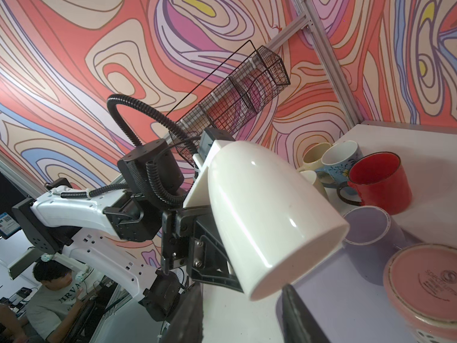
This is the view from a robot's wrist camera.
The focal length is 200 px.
Counting only the direction the gripper points, the pink mug seen at x=449, y=297 is ahead of the jaw tips by 2.0 inches.
The left/right displacement of the pink mug seen at x=449, y=297 relative to the tool tip is 7.3 inches right.
To line up on the pink mug seen at x=449, y=297, the camera view shows the gripper should go down.
